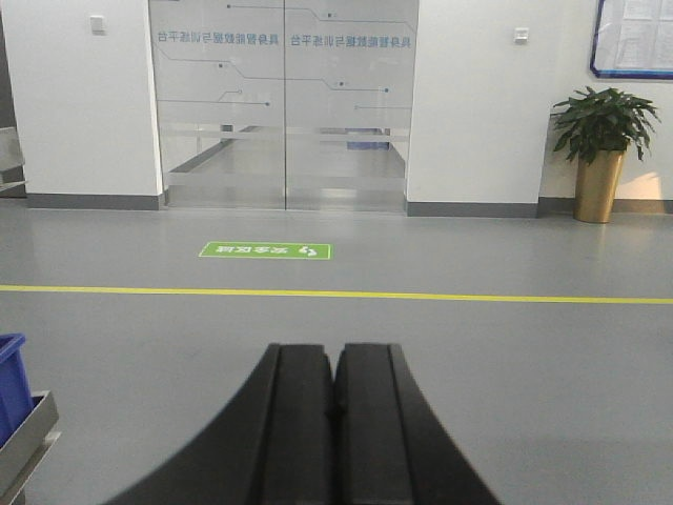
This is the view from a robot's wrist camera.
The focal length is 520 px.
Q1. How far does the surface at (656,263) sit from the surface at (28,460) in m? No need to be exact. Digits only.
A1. 3.1

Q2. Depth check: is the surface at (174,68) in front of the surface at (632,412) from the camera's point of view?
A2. no

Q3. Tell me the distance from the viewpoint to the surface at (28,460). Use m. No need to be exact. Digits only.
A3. 0.8

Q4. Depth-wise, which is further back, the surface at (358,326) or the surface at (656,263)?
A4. surface at (656,263)

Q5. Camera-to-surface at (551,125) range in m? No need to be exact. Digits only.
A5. 3.7

